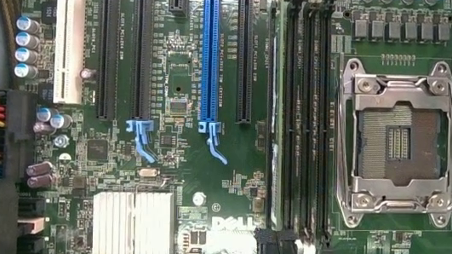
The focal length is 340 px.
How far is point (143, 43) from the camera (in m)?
0.20
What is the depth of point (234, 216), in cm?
20.3
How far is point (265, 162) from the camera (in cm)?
20.5
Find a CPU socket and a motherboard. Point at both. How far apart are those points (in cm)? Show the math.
CPU socket: at (404, 156), depth ≈ 20.6 cm
Motherboard: at (243, 71), depth ≈ 20.2 cm
Difference in the image plane ≈ 11.2 cm
Depth difference = 20.6 − 20.2 = 0.4 cm
Straight-line distance = √(difference in the image plane² + depth difference²) = √(11.2² + 0.4²) = 11.2 cm
